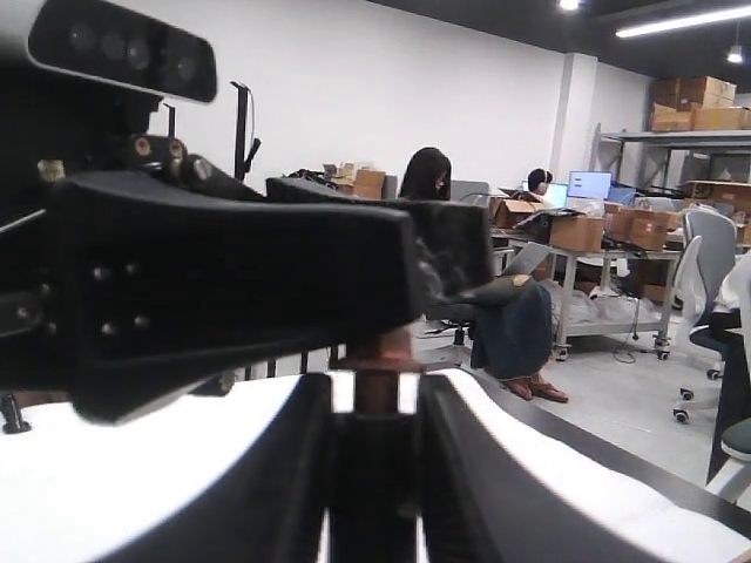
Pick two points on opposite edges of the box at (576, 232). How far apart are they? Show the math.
True span: about 20.6 cm
Endpoints: (574, 250), (579, 216)
Span in the image = sqrt((579 - 574)^2 + (250 - 216)^2) = 34 px
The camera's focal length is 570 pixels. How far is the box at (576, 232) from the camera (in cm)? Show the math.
Depth = focal length * true span / span in the image = 570 * 20.6 / 34 = 345.4 cm
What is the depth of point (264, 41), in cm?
460.0
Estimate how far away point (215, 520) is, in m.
0.07
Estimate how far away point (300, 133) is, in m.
4.89
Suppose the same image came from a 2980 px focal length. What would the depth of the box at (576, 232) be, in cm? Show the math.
Depth = focal length * true span / span in the image = 2980 * 20.6 / 34 = 1805.5 cm
